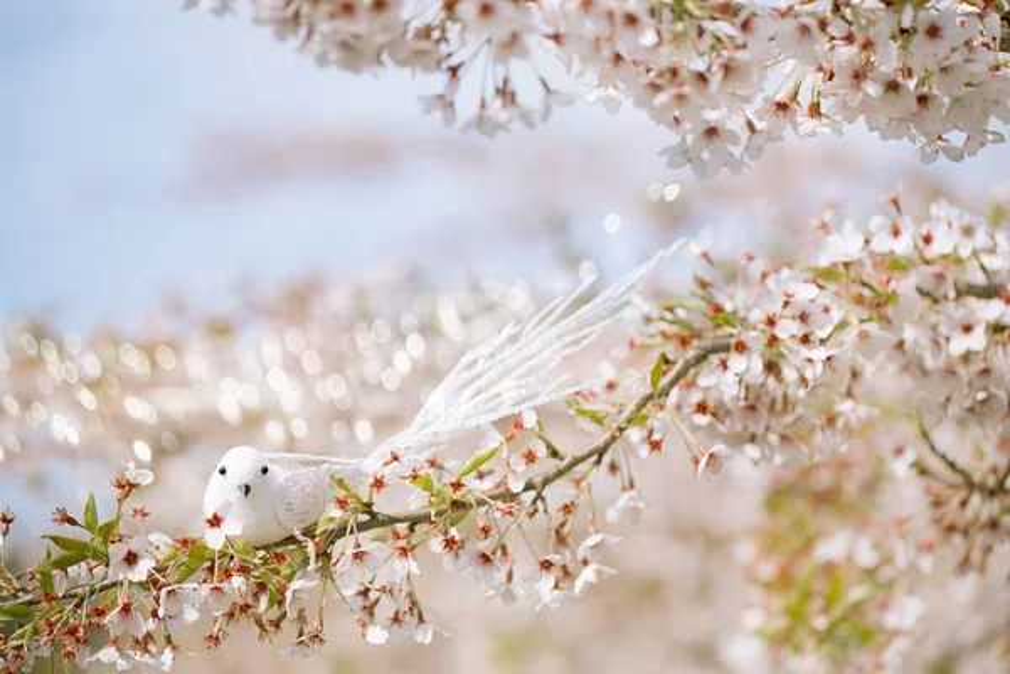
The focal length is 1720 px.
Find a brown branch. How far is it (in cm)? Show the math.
Location: (558, 469)
Opposite edges: (281, 543), (726, 351)
Span in pixels = √((726 − 281)² + (543 − 351)²) = 485 px
Actual span ≈ 26.0 cm
Depth = focal length × actual span ÷ span in pixels = 1720 × 26.0 ÷ 485 = 92.2 cm
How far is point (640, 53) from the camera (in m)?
0.796
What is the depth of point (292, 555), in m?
0.869
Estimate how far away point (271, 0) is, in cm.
79.8
